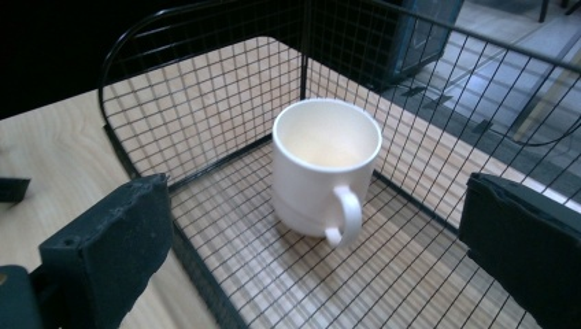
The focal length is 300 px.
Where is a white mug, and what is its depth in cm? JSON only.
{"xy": [325, 132], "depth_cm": 26.9}
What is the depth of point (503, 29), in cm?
208.6
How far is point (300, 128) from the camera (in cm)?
26.4
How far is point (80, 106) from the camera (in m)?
0.400
